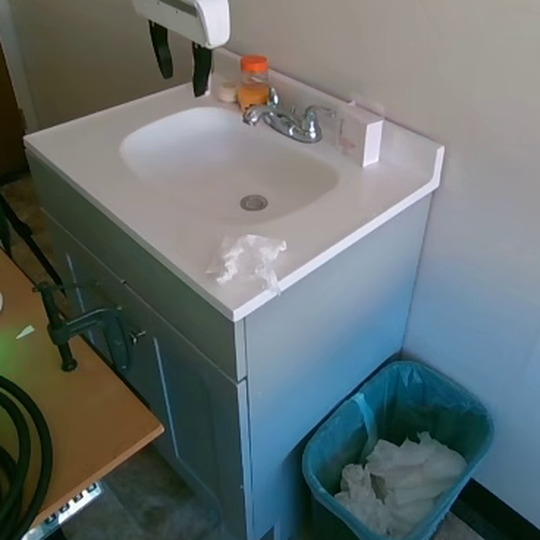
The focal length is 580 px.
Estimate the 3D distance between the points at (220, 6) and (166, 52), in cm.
17.3
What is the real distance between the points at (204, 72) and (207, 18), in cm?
11.2
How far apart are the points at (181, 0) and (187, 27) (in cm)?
3.7
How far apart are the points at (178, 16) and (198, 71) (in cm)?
8.3
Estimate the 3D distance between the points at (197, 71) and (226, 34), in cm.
8.3
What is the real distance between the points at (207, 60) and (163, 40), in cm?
9.8
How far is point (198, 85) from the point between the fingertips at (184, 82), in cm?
5.2
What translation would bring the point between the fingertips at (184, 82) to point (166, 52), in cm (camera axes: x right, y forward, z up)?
-2.8, -0.3, 4.9
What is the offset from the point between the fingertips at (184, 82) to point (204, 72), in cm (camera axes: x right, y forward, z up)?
4.2, -4.8, 0.6
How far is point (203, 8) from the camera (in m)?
0.782
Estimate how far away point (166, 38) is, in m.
0.921
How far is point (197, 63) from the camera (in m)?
0.866
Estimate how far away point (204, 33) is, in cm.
80.8
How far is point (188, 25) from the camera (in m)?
0.830
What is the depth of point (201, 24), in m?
0.806
